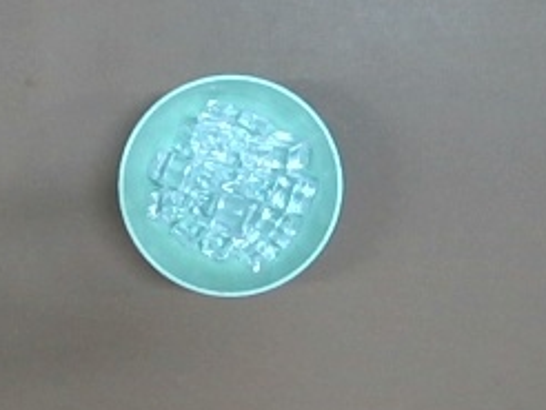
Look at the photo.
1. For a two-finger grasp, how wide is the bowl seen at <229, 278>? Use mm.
approximately 138mm
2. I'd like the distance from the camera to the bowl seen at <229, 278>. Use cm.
approximately 54.3cm
